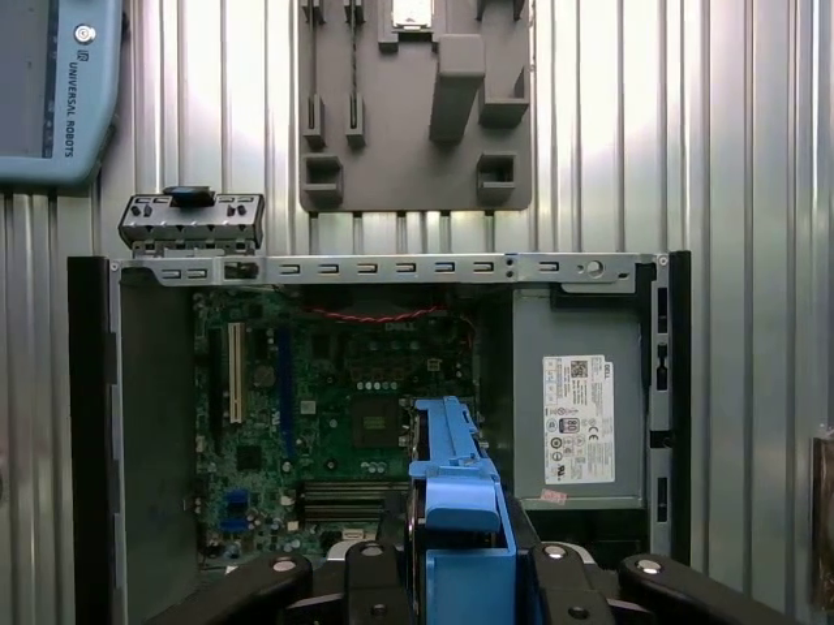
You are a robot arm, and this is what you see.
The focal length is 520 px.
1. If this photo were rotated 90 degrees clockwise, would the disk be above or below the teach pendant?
below
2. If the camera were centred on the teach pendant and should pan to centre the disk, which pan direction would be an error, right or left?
left
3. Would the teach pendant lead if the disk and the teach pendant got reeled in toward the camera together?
no
